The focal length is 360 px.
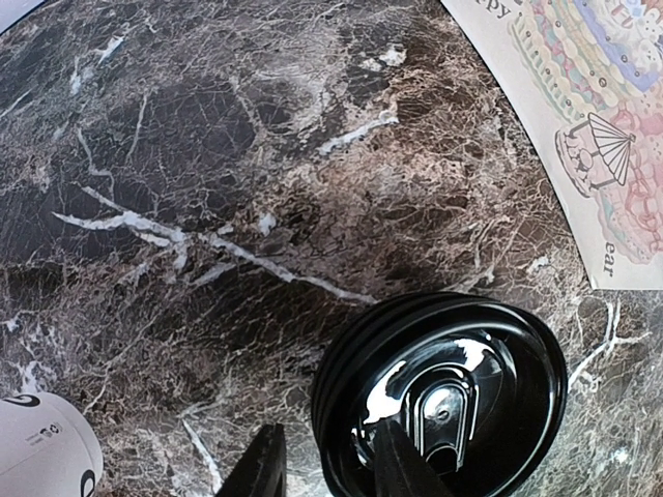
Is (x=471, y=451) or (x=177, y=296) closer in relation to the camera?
(x=471, y=451)

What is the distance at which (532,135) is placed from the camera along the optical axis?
6.33 inches

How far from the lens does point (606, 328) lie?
0.527 feet

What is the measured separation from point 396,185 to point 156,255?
11.3 cm

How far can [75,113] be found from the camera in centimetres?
15.1

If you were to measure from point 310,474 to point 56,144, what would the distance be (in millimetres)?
214

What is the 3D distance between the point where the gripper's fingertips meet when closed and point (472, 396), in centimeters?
5.4

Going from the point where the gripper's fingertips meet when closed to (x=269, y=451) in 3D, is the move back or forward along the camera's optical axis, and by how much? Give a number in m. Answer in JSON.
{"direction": "back", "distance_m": 0.018}

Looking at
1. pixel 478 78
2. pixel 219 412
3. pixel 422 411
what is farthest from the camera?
pixel 478 78

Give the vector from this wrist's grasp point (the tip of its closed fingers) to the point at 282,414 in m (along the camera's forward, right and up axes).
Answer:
(0.055, -0.021, -0.020)

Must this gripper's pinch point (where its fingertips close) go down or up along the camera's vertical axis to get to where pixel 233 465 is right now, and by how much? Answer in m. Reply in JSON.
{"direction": "down", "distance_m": 0.048}

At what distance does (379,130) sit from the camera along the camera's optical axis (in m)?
0.160

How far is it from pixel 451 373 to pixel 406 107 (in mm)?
123

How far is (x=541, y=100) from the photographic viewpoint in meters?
0.144

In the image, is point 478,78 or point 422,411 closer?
point 422,411

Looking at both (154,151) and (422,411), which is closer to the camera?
(422,411)

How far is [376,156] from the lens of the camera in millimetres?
159

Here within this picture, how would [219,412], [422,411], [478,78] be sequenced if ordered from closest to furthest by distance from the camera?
[422,411]
[219,412]
[478,78]

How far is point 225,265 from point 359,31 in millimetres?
138

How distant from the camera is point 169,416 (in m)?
0.144

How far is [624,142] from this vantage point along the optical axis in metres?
0.108

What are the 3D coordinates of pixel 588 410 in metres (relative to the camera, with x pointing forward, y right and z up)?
(0.156, 0.160, -0.096)

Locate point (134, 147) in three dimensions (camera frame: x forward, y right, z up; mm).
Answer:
(152, -92, 50)

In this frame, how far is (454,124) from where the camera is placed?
0.534ft

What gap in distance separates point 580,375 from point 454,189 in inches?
5.17

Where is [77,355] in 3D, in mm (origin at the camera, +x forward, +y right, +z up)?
(142, -122, -53)

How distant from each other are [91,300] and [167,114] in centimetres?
9.8
